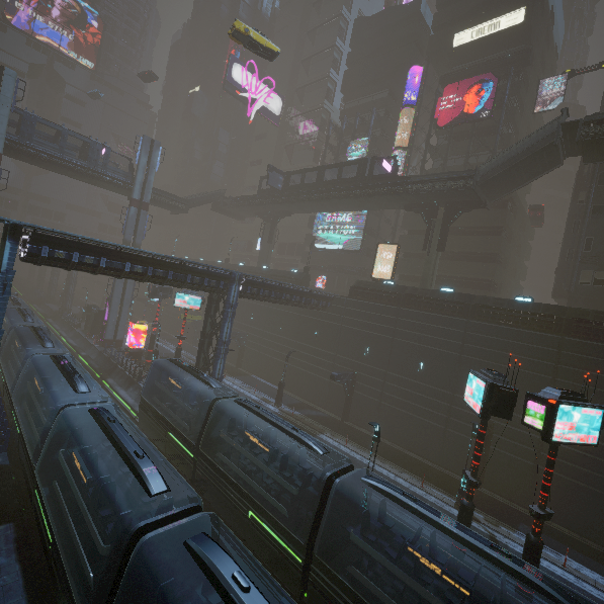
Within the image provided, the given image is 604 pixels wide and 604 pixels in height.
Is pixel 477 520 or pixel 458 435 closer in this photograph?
pixel 477 520

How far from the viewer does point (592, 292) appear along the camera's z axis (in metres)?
28.1

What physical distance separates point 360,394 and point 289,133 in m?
57.1

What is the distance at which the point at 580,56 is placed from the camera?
78.0 metres

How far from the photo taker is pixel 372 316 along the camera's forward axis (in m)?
31.4

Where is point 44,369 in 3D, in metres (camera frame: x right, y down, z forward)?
(-14.76, 3.88, 18.79)

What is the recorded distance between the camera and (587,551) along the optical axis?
18390 mm

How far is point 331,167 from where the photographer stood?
3834 cm

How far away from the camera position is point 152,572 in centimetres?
807

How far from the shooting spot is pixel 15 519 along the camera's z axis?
13450mm

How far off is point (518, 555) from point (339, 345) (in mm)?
20542

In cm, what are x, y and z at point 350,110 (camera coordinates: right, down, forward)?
(788, -3084, 5192)

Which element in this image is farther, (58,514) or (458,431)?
(458,431)

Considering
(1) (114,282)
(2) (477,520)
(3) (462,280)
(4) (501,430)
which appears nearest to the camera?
(2) (477,520)

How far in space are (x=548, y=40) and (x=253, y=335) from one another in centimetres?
5467

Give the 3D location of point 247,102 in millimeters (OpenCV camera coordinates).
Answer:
(-10696, -39289, 63752)

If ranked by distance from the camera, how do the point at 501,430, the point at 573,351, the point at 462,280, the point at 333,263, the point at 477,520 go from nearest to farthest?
the point at 477,520
the point at 573,351
the point at 501,430
the point at 462,280
the point at 333,263

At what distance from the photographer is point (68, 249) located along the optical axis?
18.0 meters

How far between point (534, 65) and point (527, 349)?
37.2m

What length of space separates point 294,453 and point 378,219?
38.9 meters

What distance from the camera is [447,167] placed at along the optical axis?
126 feet

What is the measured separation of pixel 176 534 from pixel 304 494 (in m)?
6.27
